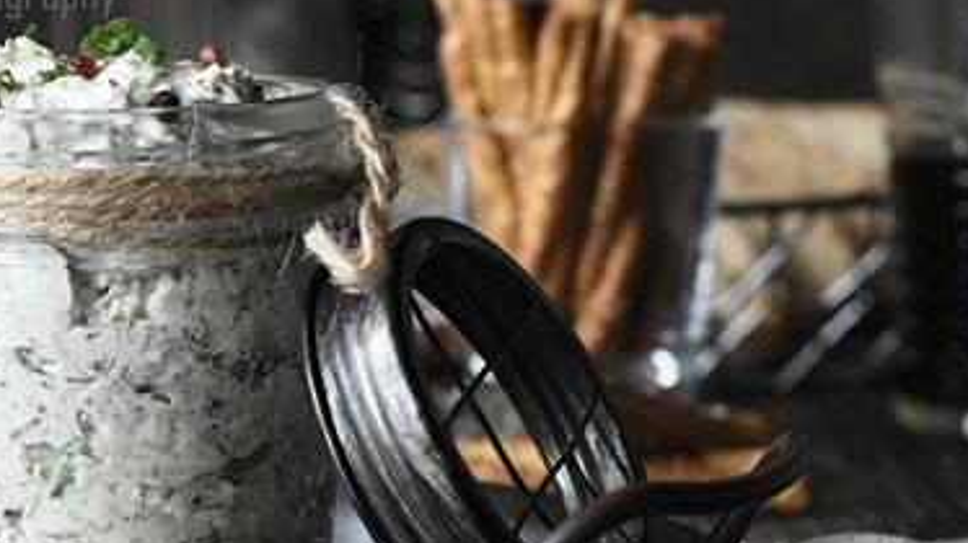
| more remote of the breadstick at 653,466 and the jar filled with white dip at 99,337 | breadstick |
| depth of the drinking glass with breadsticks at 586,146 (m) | 0.89 |
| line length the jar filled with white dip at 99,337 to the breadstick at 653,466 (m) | 0.25 |
